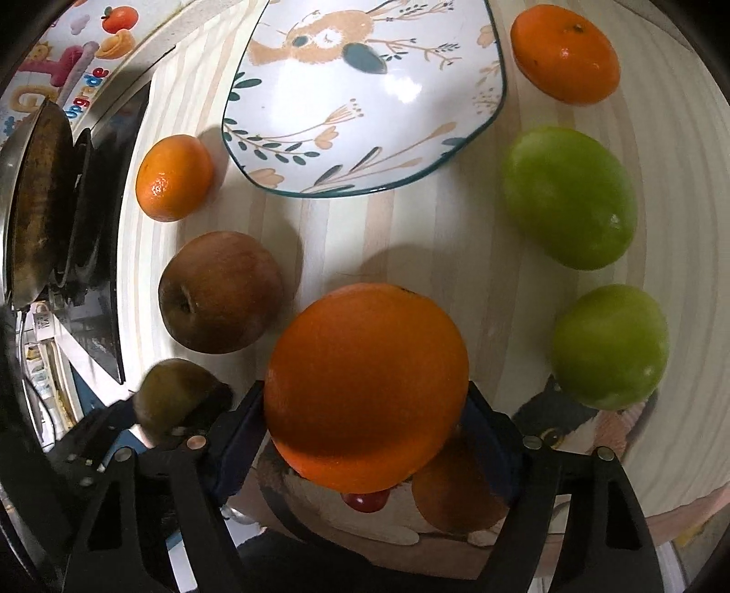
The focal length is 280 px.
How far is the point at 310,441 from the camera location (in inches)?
3.34

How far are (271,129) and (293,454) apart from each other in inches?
6.64

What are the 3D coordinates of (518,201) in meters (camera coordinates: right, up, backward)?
(0.060, 0.041, -0.090)

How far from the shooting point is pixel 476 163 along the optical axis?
0.119m

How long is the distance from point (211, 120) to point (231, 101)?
0.204 feet

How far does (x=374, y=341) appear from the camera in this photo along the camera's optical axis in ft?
0.285

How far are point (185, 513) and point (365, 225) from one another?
0.140 meters

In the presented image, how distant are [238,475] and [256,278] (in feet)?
0.282

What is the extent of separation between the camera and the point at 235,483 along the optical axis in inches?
2.69

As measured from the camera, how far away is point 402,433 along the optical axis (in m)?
0.083

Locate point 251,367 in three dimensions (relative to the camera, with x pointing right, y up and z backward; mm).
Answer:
(-74, -39, -177)

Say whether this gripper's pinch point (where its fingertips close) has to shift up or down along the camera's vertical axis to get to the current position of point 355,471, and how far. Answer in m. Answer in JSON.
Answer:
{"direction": "down", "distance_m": 0.019}

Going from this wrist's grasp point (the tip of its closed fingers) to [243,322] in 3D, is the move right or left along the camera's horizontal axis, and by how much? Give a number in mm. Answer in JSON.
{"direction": "left", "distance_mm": 56}

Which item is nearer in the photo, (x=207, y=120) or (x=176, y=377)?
(x=176, y=377)

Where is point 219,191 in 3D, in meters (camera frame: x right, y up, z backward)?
(-0.101, 0.084, -0.169)

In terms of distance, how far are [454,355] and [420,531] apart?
0.159 m

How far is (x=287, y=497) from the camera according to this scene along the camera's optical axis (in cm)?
18.8

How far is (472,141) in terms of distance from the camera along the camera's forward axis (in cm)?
11.7

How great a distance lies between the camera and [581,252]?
7.8cm

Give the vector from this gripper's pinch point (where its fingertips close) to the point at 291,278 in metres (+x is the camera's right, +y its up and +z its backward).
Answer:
(-0.042, 0.054, -0.029)

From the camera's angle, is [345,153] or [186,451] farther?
[345,153]

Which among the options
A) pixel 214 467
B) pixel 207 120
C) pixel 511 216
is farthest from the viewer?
pixel 207 120

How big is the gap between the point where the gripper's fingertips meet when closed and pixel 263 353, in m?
0.078

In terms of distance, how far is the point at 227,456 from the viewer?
67 millimetres

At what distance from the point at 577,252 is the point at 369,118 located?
0.388 feet

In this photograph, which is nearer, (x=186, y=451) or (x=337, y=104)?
(x=186, y=451)

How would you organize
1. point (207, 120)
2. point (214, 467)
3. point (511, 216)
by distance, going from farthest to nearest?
point (207, 120), point (511, 216), point (214, 467)
